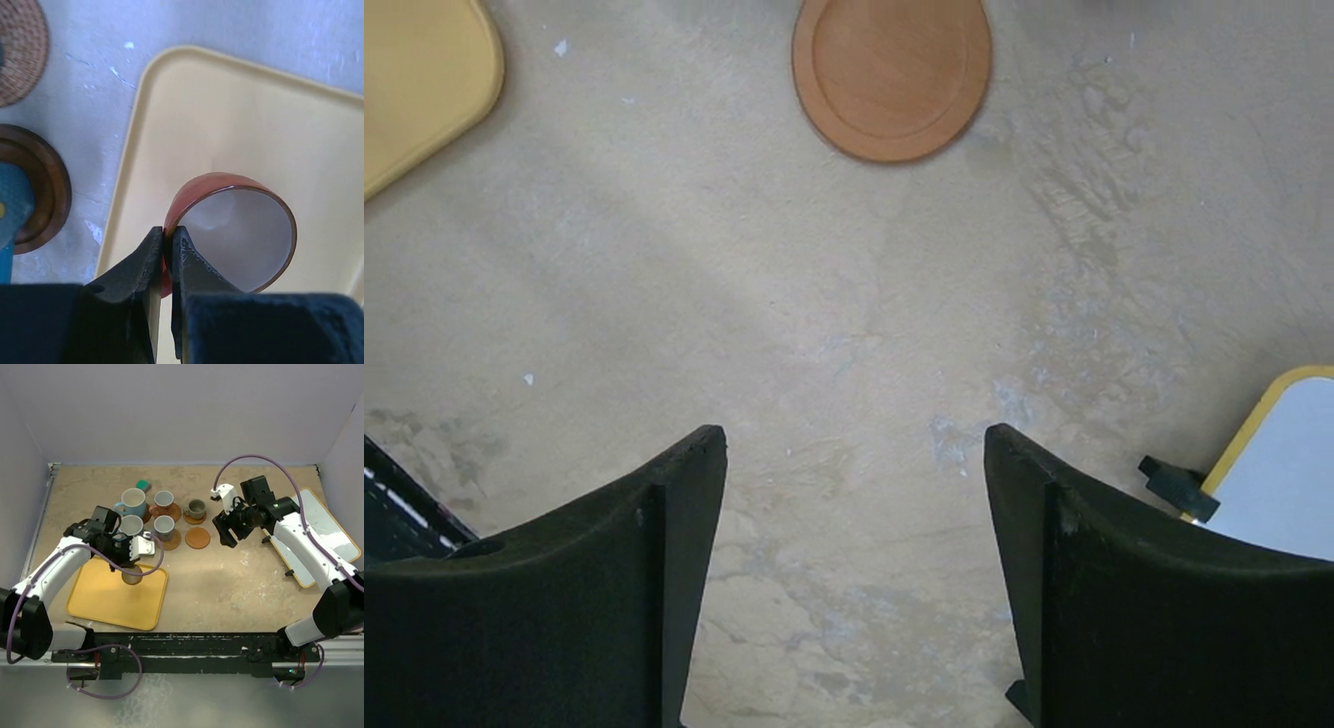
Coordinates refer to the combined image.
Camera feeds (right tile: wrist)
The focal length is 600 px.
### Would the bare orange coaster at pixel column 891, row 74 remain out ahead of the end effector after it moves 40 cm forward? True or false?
false

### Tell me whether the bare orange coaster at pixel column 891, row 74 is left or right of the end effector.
Right, no doubt.

